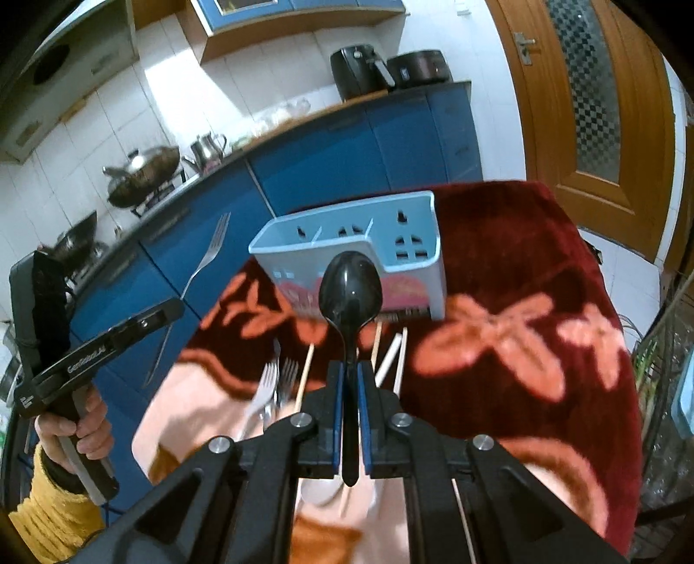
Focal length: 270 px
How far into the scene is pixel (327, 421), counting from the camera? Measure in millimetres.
81
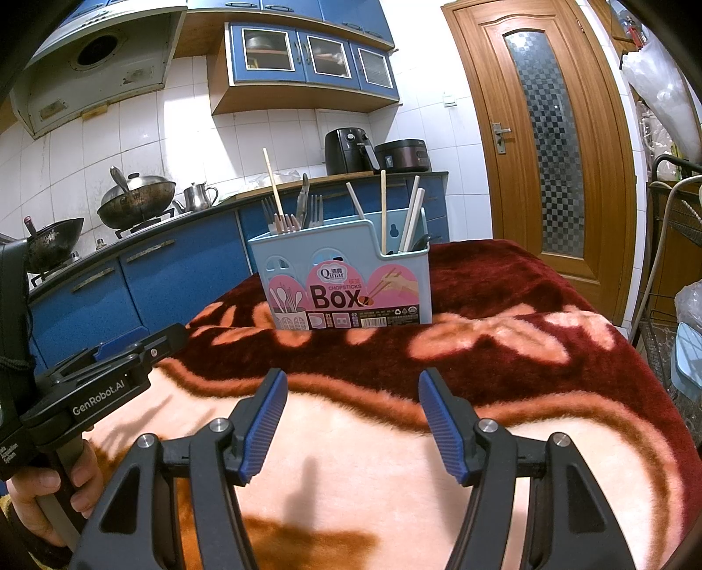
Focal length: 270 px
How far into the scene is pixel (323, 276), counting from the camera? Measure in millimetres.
263
